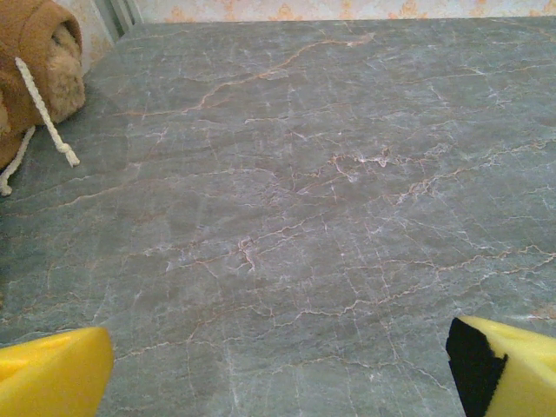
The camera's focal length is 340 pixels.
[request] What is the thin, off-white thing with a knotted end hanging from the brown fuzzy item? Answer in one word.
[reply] Drawstring
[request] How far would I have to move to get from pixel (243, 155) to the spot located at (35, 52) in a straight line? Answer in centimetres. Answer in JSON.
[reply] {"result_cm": 16.7}
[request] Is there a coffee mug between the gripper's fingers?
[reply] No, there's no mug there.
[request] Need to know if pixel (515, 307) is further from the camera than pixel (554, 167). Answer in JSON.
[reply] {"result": false}
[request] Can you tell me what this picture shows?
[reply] A gray, marble-patterned surface with light veins stretches between two yellow gripper fingers, with a brown fuzzy item with cream cords at the upper left and a floral-patterned strip along the back.
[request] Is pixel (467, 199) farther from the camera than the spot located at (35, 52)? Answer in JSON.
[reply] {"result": false}
